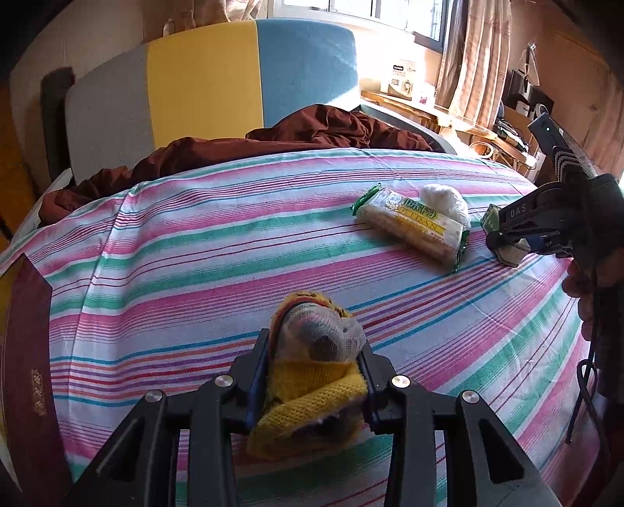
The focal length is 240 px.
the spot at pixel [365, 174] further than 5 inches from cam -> Yes
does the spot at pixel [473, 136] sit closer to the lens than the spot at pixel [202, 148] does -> No
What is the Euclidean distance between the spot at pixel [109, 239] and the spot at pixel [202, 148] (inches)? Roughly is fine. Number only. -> 7
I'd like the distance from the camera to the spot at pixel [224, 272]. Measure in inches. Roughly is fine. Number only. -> 6
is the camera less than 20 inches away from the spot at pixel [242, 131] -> No
